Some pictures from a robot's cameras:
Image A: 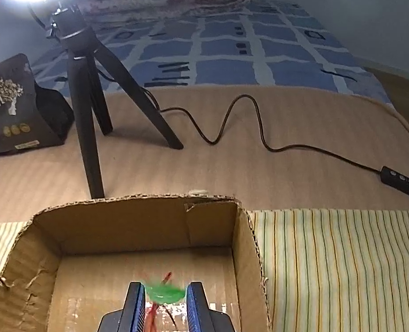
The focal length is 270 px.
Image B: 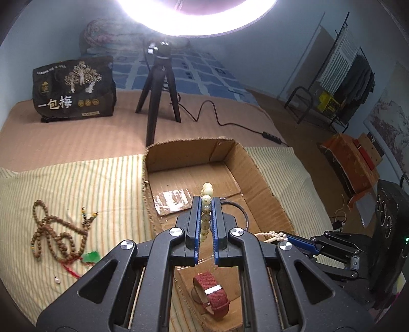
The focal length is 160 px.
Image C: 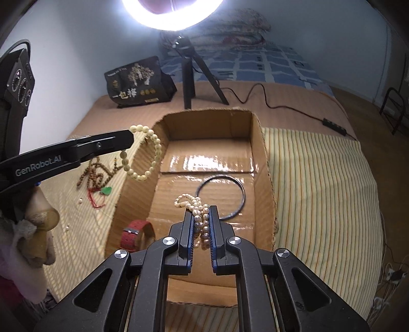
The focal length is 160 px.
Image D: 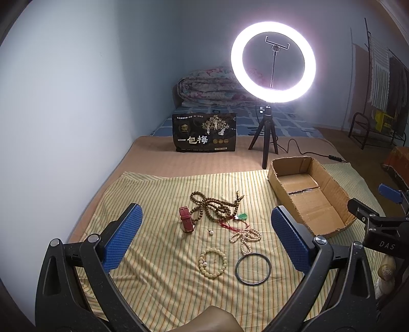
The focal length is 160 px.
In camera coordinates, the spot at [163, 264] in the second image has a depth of 0.056 m.
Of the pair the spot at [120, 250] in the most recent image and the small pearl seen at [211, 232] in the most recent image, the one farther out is the small pearl seen at [211, 232] in the most recent image.
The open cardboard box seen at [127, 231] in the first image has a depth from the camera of 0.198 m.
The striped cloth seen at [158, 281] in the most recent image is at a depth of 0.223 m.
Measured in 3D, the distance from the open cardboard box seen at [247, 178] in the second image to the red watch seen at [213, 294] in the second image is 0.197 m.
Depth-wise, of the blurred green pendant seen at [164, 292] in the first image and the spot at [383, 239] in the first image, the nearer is the blurred green pendant seen at [164, 292] in the first image.
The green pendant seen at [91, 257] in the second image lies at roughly 0.140 m from the camera.
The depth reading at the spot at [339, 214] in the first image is 0.237 m.
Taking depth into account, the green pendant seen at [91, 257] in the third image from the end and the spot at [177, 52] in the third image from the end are 1.098 m apart.
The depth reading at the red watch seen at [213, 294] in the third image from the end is 0.116 m.
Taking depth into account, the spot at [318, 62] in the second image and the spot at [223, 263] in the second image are 2.509 m apart.
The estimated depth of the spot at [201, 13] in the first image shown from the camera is 0.872 m.
